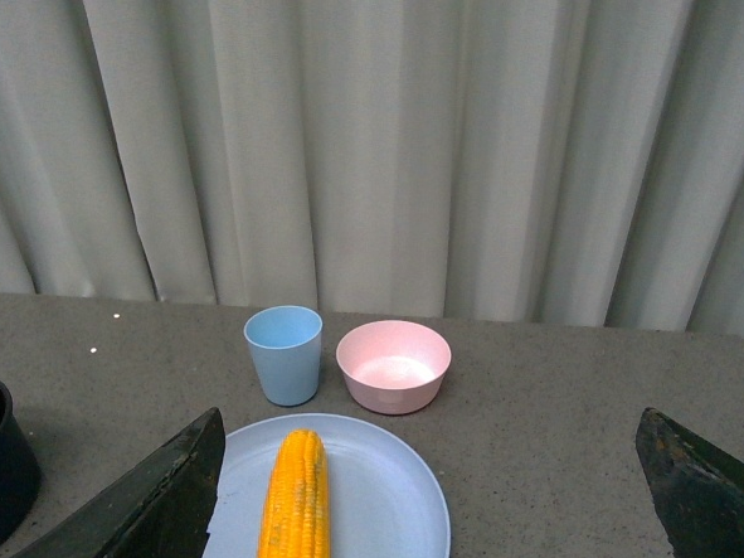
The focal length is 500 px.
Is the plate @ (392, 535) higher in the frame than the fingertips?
no

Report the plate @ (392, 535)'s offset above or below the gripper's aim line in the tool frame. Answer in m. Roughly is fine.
0.27 down

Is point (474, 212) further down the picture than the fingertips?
no

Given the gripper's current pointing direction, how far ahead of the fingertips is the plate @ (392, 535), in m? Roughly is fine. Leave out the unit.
0.16

